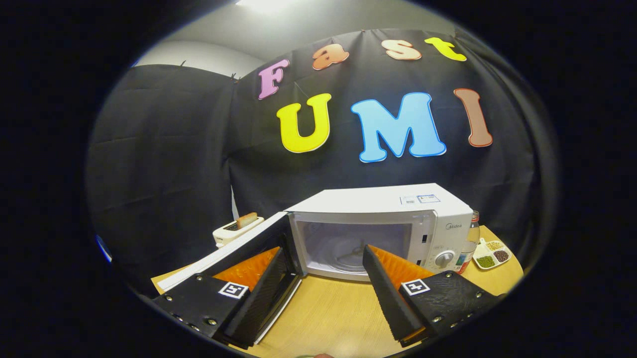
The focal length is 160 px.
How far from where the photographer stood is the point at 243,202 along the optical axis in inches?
38.06

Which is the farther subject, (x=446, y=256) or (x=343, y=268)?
(x=343, y=268)

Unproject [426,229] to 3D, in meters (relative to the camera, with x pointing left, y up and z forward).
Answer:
(-0.189, -0.093, 0.246)

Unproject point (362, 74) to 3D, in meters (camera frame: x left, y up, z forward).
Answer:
(-0.177, 0.581, 0.565)

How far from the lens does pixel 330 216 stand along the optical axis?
1.012 ft

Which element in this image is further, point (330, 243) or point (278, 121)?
point (278, 121)

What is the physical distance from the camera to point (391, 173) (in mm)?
596

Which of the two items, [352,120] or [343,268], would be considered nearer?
[343,268]

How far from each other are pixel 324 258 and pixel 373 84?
78.7 centimetres

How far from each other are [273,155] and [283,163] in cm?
8.3

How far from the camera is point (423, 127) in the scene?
49.9cm

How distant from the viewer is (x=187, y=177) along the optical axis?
2.258ft

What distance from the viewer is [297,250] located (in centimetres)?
37.9

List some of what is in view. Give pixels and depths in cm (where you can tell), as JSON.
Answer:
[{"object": "wooden table", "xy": [338, 313]}, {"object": "microwave", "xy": [382, 228]}, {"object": "toaster", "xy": [235, 229], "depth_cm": 46.9}]

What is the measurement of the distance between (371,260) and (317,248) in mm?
383

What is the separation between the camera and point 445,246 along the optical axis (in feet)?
0.698

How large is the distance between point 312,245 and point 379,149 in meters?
0.467

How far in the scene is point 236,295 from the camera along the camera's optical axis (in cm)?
5.8
